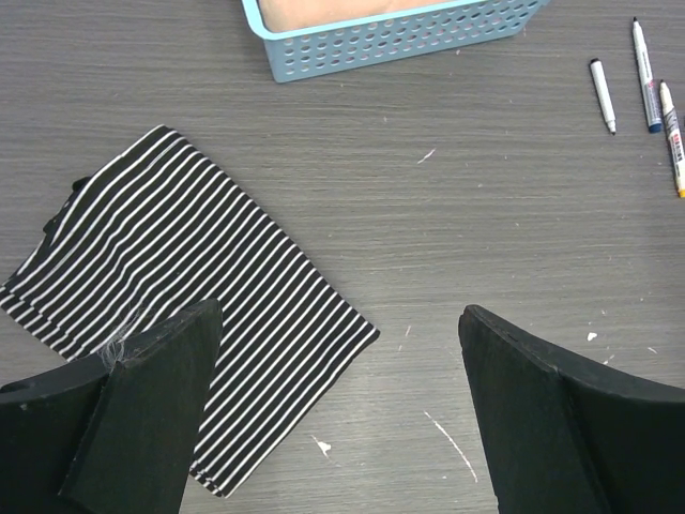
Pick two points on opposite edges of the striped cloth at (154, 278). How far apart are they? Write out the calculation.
Actual span ≈ 27.5 cm
Edge pixels: (68, 199), (303, 417)
Apparent span = sqrt((303 - 68)^2 + (417 - 199)^2) = 321 px
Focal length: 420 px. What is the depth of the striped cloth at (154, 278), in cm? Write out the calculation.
Distance from the camera = focal length * actual span / apparent span = 420 * 27.5 / 321 = 36.0 cm
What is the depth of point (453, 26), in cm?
39.5
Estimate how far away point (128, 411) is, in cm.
8.5
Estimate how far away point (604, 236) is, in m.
0.42
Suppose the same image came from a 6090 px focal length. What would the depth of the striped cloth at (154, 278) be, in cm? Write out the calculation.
Distance from the camera = focal length * actual span / apparent span = 6090 * 27.5 / 321 = 521.7 cm
